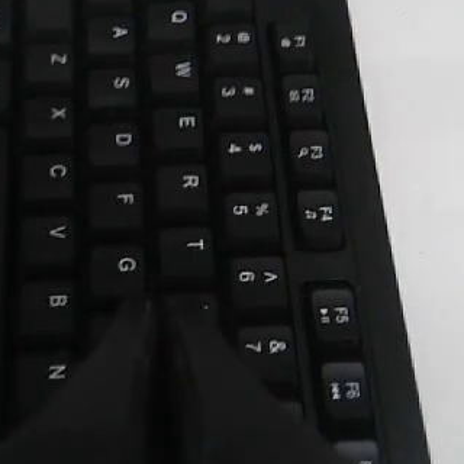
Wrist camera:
remaining stroke from the jaw tips to the keyboard at <128, 113> (centimetres)	10.5
in-plane offset from the tool axis to the keyboard at <128, 113> (centimetres)	0.7 to the left, then 2.0 up
